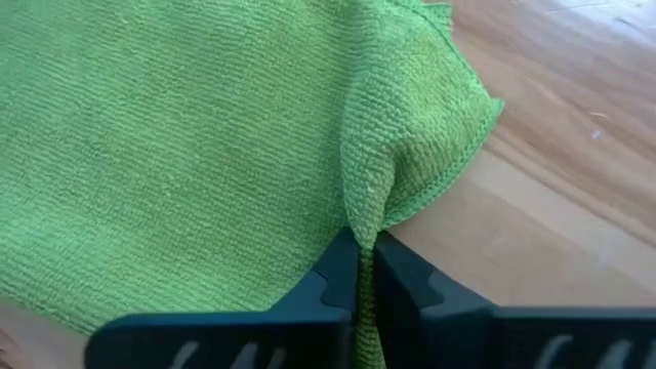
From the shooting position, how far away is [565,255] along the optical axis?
10.3 cm

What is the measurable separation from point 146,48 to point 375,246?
10.6 centimetres

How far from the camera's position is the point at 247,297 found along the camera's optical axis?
0.104m

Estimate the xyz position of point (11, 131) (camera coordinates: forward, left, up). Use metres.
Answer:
(0.114, 0.111, 0.018)

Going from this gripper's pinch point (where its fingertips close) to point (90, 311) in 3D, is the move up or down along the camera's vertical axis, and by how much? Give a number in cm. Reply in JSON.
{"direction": "down", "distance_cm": 2.0}

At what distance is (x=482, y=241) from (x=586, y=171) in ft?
0.136

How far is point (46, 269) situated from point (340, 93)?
0.358 ft

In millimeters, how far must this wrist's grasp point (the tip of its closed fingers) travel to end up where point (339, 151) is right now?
31

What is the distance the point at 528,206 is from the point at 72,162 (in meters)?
0.152

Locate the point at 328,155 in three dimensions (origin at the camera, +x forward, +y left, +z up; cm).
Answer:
(11.1, 0.2, 1.0)

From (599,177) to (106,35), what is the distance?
0.175m

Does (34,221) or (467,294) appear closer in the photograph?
(467,294)

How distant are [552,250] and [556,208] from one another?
0.013 m

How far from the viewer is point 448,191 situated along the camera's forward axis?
10.7cm

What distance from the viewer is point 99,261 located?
105 mm

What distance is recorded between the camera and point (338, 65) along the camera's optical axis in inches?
4.54

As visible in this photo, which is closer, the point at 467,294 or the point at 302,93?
the point at 467,294

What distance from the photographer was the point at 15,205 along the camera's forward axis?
11.0cm

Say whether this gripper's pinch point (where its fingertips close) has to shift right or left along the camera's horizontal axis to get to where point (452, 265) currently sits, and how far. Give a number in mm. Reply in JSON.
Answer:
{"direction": "right", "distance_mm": 26}

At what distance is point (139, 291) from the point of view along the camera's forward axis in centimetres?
10.3

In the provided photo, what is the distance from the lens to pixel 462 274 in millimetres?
103

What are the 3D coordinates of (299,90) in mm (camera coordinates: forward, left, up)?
(115, 12, 33)

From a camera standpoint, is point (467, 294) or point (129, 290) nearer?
point (467, 294)

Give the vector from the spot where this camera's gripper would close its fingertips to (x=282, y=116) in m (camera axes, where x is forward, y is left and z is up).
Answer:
(0.004, 0.028, 0.042)

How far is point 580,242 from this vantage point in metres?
0.103
